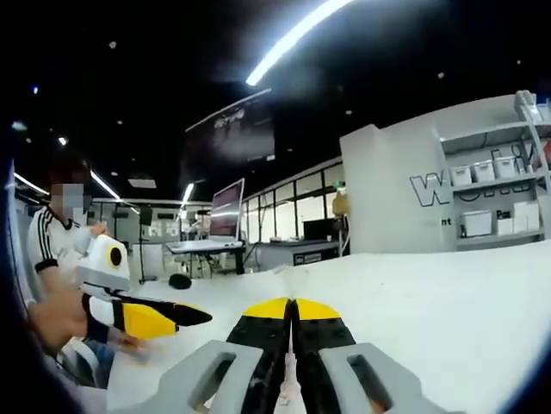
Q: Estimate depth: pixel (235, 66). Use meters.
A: 1.57 m
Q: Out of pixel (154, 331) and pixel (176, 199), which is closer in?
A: pixel (154, 331)
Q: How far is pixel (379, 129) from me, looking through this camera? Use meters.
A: 2.55 m
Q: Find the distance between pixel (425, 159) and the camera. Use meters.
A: 2.00 m
